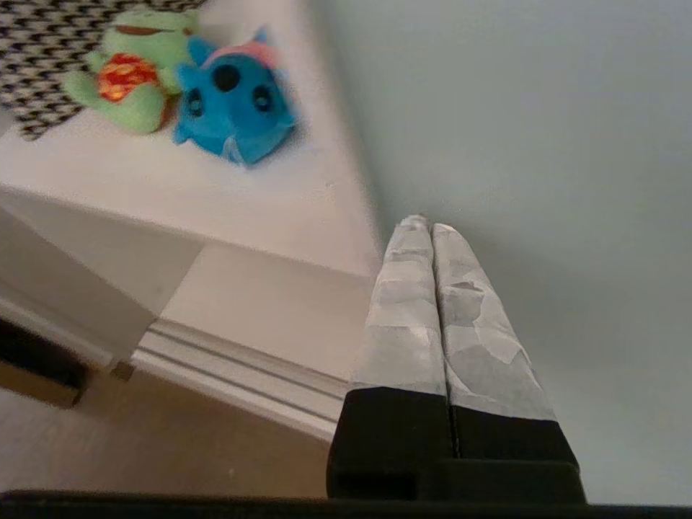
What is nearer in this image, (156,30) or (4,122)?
(156,30)

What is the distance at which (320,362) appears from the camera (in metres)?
0.90

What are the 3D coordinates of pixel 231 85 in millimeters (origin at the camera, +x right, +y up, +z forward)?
(-117, 180, 488)

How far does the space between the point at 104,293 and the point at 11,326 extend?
0.23 m

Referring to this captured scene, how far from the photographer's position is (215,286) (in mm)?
1047

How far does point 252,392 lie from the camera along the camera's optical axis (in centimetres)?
91.0

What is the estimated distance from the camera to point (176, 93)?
594mm

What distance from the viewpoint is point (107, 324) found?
0.93 metres

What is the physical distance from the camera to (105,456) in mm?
982

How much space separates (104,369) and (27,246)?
1.383ft

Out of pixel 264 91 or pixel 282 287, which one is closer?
pixel 264 91

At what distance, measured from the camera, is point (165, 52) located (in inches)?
23.12

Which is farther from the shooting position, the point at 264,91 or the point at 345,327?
the point at 345,327

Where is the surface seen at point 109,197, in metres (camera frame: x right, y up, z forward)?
(-0.278, 0.074, 0.568)

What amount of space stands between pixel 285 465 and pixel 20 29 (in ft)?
2.57

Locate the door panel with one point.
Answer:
(605, 181)

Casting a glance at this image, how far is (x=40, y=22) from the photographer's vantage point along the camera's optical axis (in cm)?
58.6

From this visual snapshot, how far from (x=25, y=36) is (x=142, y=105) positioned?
170 mm
